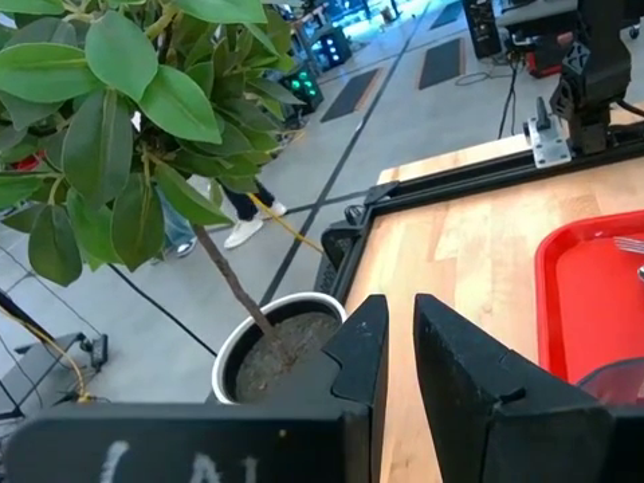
Compared with the jaws, the white pot at 318,297 is off to the left.
Ignoring sideways offset, the white pot at 318,297 is ahead of the fingertips along the gripper's axis by twenty-eight centimetres.
